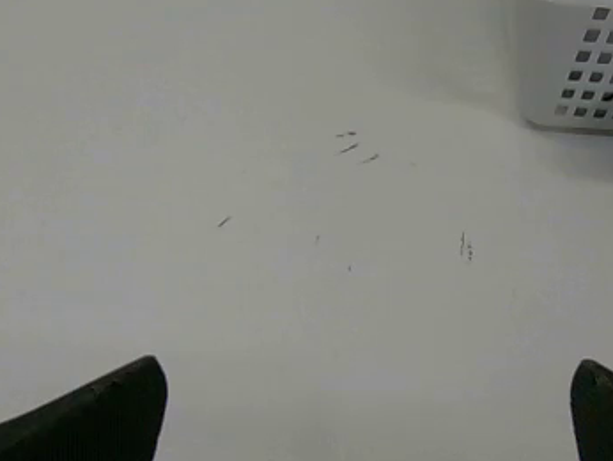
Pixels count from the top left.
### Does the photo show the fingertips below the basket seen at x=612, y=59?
yes

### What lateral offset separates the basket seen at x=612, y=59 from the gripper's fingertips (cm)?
10.7 right

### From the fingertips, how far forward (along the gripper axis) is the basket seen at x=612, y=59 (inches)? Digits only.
8.2

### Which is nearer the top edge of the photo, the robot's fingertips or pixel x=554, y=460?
the robot's fingertips

